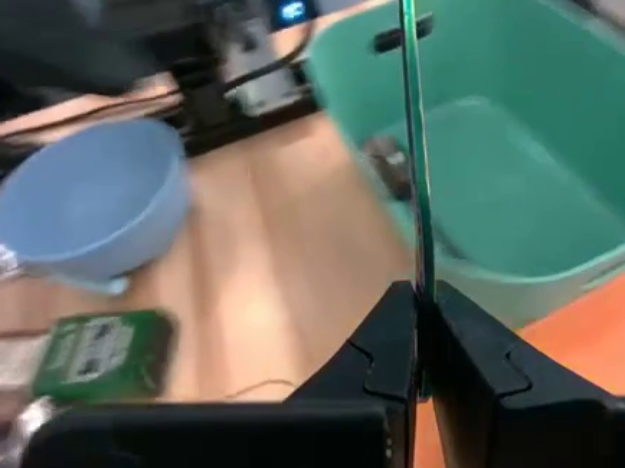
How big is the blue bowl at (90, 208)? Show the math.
True span ≈ 14.3 cm
Opposite edges: (8, 249), (184, 161)
Span in pixels = sqrt((184 - 8)^2 + (249 - 161)^2) = 197 px
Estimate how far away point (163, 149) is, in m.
0.400
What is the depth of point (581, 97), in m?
0.360
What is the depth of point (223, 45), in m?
0.425
